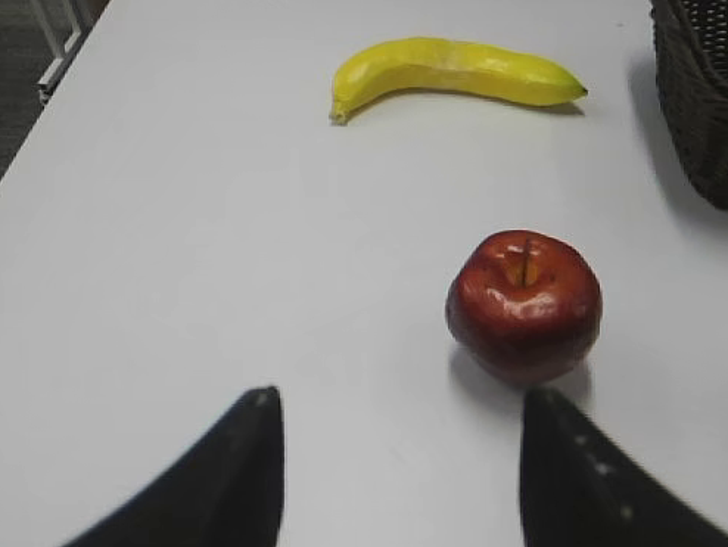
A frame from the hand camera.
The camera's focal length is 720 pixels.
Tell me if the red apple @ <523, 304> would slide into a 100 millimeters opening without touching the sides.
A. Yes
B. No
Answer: A
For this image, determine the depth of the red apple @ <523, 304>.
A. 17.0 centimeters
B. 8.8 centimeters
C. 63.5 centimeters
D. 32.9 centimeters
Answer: D
